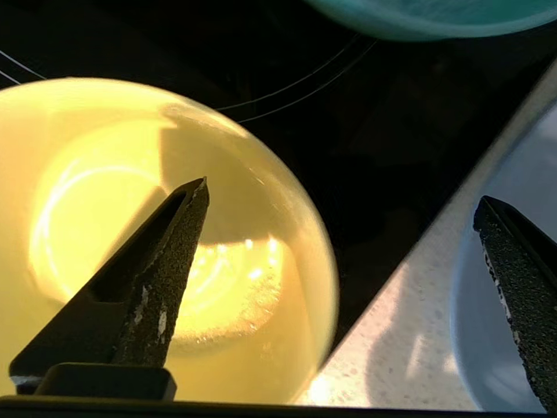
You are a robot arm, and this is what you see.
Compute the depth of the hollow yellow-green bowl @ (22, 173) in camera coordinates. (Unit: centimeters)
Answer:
13.6 centimeters
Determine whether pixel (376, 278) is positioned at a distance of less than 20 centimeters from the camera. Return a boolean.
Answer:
true
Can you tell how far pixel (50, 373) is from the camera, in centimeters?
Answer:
6.1 centimeters
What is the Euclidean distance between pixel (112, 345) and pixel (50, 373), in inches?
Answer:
0.4 inches
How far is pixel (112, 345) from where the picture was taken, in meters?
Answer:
0.067 meters
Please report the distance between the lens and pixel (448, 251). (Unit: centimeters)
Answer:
15.4 centimeters
